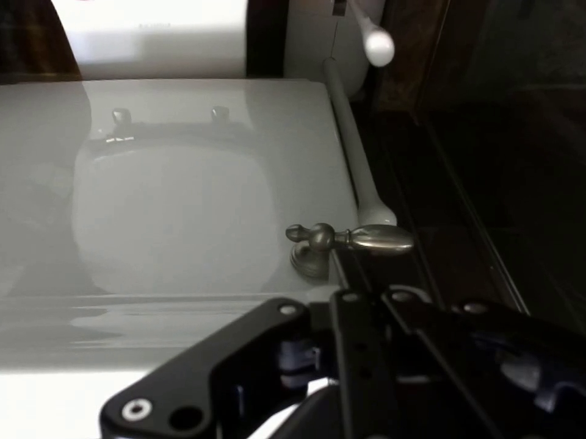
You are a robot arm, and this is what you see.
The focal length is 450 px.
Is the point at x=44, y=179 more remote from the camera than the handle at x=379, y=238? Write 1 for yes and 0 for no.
1
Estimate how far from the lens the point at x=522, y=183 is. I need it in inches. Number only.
26.4
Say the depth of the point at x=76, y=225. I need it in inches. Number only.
13.2
